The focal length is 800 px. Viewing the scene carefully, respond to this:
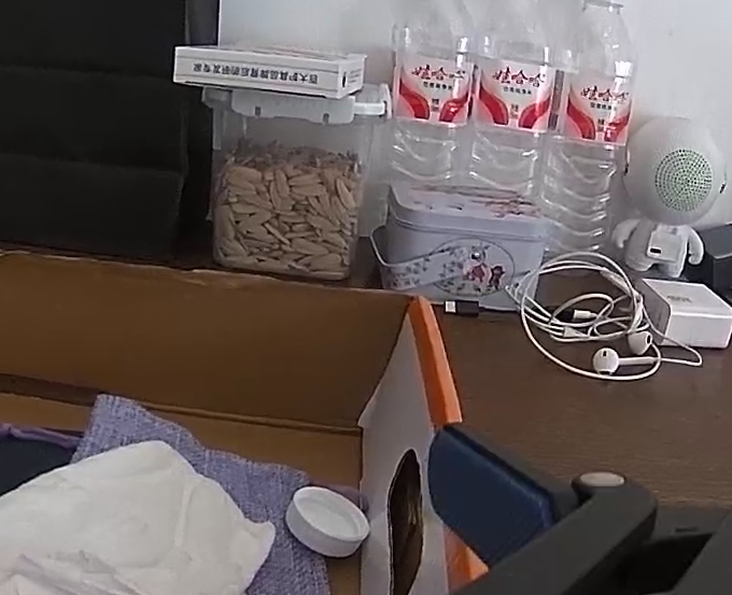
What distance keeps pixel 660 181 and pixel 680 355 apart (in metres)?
0.146

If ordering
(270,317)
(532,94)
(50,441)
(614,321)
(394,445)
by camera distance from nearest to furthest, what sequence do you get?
(50,441) < (394,445) < (270,317) < (614,321) < (532,94)

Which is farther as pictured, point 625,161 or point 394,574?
point 625,161

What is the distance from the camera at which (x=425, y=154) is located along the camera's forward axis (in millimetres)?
574

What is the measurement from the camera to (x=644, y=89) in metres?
0.612

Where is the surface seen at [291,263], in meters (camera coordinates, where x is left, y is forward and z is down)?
(0.050, 0.537, -0.023)

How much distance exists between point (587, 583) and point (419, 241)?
442mm

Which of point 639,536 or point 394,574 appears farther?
point 394,574

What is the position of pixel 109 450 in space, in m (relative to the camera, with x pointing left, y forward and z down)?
(0.083, 0.251, 0.051)

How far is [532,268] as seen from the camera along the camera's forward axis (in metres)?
0.529

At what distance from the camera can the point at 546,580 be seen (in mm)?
74

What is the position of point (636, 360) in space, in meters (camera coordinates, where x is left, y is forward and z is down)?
(-0.164, 0.463, 0.039)

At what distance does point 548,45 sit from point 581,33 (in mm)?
29

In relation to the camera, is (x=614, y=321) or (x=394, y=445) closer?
(x=394, y=445)

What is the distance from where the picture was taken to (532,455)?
0.370m

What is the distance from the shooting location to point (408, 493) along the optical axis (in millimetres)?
261

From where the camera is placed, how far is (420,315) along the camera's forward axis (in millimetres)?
321

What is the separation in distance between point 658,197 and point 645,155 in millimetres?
33

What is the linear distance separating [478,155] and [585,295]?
0.128 meters

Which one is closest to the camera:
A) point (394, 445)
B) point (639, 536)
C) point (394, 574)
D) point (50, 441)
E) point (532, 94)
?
point (639, 536)

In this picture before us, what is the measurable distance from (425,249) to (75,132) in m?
0.247

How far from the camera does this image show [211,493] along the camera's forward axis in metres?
0.259

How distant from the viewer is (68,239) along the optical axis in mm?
532
